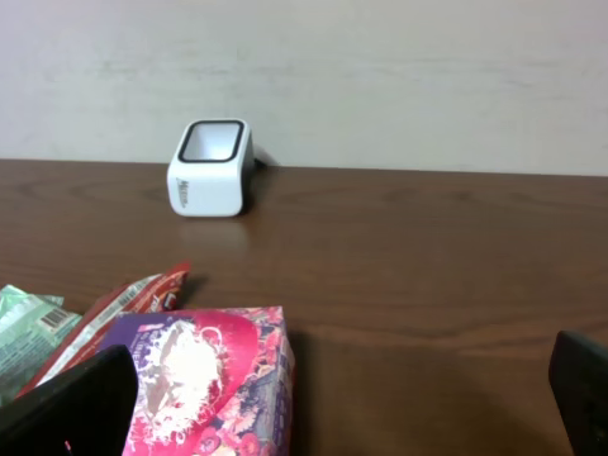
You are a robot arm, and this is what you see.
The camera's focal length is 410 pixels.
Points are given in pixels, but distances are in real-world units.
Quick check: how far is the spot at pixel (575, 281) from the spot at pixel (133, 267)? 16.8 in
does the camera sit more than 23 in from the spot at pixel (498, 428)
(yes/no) no
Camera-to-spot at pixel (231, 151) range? 19.8 in
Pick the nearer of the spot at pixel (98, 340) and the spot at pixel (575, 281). the spot at pixel (98, 340)
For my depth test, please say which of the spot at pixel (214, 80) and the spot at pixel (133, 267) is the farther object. the spot at pixel (214, 80)
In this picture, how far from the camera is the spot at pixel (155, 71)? 23.5 in
